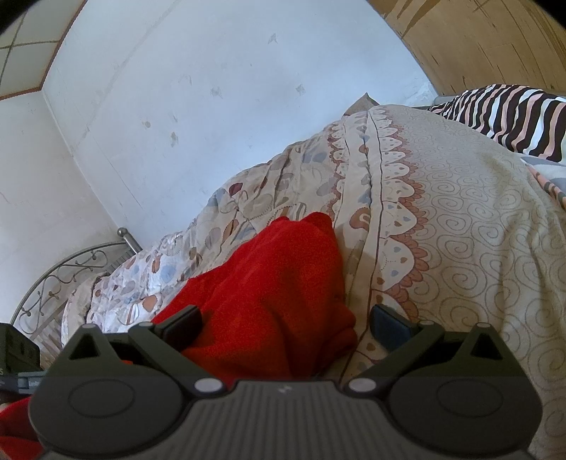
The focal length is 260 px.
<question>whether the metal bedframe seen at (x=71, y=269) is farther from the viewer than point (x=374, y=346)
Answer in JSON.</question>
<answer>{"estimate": true}</answer>
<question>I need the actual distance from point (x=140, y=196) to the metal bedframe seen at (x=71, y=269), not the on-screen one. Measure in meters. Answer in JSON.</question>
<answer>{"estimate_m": 0.76}</answer>
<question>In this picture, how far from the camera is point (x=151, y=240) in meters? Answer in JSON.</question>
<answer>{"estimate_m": 1.89}</answer>
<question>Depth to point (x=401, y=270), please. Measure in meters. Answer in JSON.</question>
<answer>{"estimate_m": 0.15}</answer>
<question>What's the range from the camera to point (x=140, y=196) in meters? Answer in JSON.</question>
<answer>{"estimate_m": 1.72}</answer>
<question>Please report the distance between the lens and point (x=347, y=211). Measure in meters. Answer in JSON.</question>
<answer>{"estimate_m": 0.28}</answer>
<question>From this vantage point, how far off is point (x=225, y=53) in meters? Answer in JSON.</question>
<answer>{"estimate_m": 1.15}</answer>
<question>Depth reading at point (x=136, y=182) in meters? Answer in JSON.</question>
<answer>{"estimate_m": 1.66}</answer>
